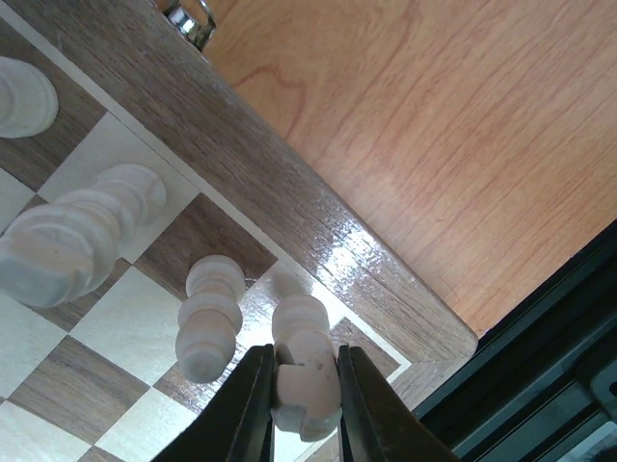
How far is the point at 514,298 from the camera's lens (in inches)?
6.48

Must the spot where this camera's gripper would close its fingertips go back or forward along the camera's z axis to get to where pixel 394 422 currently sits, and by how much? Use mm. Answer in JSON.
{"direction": "back", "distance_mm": 38}

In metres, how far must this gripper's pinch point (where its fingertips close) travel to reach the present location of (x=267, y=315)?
0.029

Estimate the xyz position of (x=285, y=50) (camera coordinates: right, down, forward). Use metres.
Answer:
(-0.006, -0.059, 0.120)

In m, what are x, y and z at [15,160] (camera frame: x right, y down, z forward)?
(-0.074, -0.019, 0.096)

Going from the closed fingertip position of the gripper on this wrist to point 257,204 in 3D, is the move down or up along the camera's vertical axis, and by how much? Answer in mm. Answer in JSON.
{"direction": "up", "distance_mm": 43}

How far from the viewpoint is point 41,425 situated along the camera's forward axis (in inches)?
4.71

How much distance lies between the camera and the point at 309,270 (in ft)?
0.388

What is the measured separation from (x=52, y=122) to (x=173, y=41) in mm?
37

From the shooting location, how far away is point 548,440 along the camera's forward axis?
19.8 cm

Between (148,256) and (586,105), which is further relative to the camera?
(586,105)

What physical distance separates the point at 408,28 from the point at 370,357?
0.112 m

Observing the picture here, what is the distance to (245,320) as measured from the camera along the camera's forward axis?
120 mm

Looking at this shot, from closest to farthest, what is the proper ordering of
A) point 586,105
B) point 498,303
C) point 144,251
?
point 144,251, point 586,105, point 498,303

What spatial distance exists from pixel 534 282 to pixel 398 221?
7.2 cm

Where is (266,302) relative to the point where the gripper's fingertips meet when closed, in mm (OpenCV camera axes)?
(-13, -12, 24)

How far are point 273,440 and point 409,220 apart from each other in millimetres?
93

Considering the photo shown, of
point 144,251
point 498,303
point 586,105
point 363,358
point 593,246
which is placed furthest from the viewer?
point 593,246

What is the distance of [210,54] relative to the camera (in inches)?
4.62

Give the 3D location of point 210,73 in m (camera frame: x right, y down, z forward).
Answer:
(-0.024, -0.041, 0.097)

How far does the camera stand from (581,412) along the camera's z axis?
0.196 m

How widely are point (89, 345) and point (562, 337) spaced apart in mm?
208

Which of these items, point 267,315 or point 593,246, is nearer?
point 267,315

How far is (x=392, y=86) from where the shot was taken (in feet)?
0.423

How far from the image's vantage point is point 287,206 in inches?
4.36

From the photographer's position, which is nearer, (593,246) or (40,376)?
(40,376)

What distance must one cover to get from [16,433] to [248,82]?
0.441 feet
